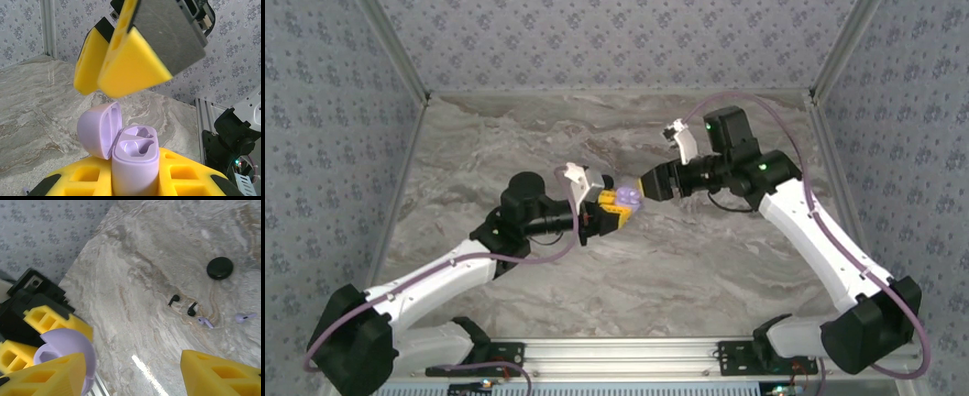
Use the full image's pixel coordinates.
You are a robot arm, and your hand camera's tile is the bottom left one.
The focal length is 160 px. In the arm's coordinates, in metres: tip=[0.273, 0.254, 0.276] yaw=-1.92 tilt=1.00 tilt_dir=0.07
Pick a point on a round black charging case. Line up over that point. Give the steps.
Round black charging case: pixel (219, 268)
Spot straight below the gripper: (208, 366)
Offset right in the image ≈ 0.062 m
Offset up in the image ≈ 0.179 m
Image right, in the arm's axes = (cos(yaw), sin(yaw)) = (cos(-1.92), sin(-1.92)) = (-0.342, -0.940)
Image up, in the arm's axes = (-sin(yaw), cos(yaw)) = (0.940, -0.342)
Move = offset right × image right + offset up × image up = 0.062 × (-0.342, -0.940) + 0.179 × (0.940, -0.342) = (0.147, -0.119) m
Goal = tip + move = (0.273, 0.254) + (0.147, -0.119) = (0.420, 0.135) m
Distance to move = √(0.147² + (-0.119)²) = 0.189 m
Already lined up (within 0.02 m)? 0.189 ≥ 0.02, so no
